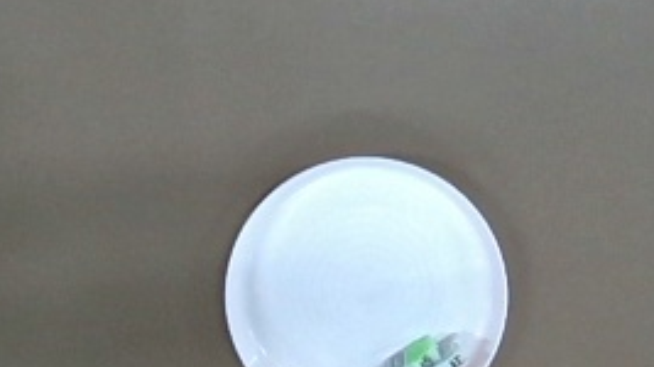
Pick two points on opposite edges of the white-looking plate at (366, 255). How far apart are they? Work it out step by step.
Physical size: about 18.4 cm
Edges: (226, 296), (505, 296)
Size in the image = 505 - 226 = 279 px
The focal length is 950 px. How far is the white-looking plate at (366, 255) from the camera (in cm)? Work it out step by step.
Distance from the camera = focal length * physical size / size in the image = 950 * 18.4 / 279 = 62.7 cm
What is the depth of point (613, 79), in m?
0.627
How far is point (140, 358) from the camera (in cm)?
63.6
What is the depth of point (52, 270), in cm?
63.4
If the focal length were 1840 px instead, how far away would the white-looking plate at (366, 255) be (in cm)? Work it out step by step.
Distance from the camera = focal length * physical size / size in the image = 1840 * 18.4 / 279 = 121.3 cm
